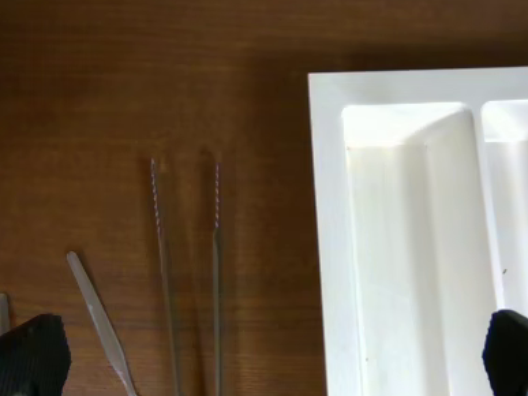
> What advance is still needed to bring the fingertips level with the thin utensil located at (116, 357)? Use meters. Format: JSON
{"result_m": 0.120}
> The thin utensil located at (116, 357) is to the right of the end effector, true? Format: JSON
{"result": false}
